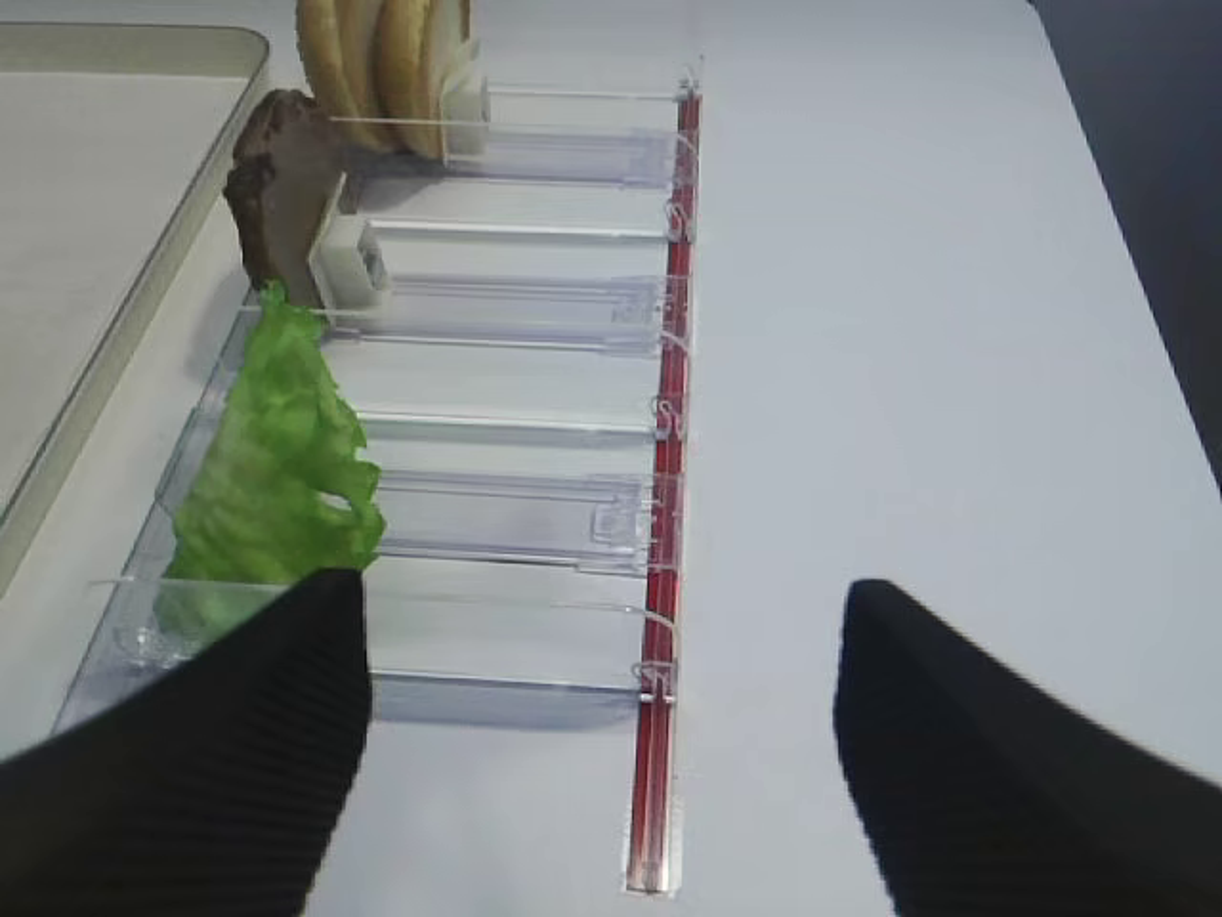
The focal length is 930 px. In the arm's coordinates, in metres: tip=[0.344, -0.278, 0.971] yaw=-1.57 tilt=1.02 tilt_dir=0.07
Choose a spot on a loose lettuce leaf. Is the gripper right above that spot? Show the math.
Loose lettuce leaf: pixel (266, 480)
Going straight down, the gripper lands at: (676, 890)
Gap right in the image ~ -0.117 m
Gap up in the image ~ 0.103 m
Image right, in the arm's axes = (cos(yaw), sin(yaw)) = (cos(-1.57), sin(-1.57)) = (0.001, -1.000)
Image up, in the arm's axes = (-sin(yaw), cos(yaw)) = (1.000, 0.001)
Move = gap right * image right + gap up * image up = -0.117 * (0.001, -1.000) + 0.103 * (1.000, 0.001) = (0.103, 0.117) m
Goal = tip + move = (0.344, -0.278) + (0.103, 0.117) = (0.447, -0.161) m
Distance to move = sqrt(0.103**2 + 0.117**2) = 0.156 m
Lined up (within 0.02 m)? 0.156 >= 0.02, so no
